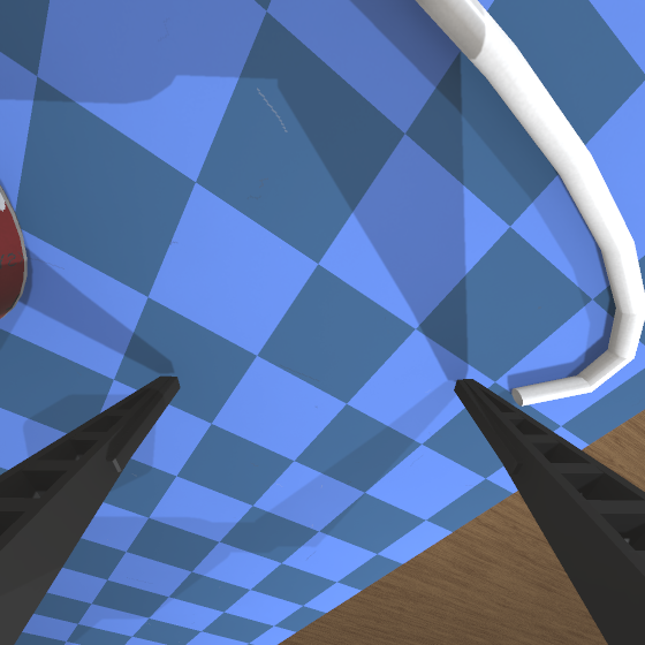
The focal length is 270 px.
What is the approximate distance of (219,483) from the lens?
0.426ft

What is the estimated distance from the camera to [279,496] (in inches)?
5.28

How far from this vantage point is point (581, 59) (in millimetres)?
63

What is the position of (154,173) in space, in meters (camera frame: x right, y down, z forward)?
(-0.046, -0.041, 0.074)

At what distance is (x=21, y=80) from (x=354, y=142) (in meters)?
0.08

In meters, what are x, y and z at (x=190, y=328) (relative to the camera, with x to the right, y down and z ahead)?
(-0.046, 0.002, 0.094)

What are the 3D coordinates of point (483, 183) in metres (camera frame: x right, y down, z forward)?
(0.044, -0.038, 0.074)

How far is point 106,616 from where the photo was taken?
0.20m

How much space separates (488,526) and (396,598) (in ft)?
3.08

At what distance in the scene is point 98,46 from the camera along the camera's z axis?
62mm

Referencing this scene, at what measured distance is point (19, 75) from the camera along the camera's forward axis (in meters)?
0.07

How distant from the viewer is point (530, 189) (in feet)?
0.24

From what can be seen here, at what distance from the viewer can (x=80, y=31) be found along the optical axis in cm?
6.1

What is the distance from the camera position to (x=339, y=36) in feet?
0.20
